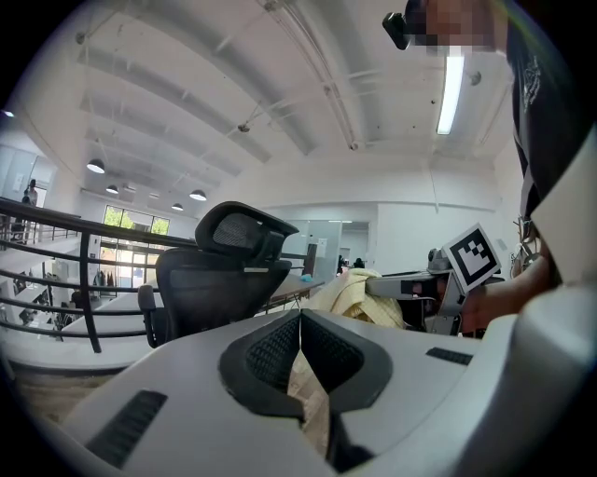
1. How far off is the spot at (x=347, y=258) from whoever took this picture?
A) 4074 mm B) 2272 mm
A) 4074 mm
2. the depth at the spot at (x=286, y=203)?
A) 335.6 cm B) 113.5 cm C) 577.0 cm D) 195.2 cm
A) 335.6 cm
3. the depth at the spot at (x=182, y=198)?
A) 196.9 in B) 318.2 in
A) 196.9 in
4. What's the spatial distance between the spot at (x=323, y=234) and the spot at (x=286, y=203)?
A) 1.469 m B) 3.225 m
A) 1.469 m
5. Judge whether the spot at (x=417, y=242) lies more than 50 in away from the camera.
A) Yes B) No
A) Yes
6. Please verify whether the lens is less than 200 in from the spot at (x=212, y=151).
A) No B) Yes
B) Yes
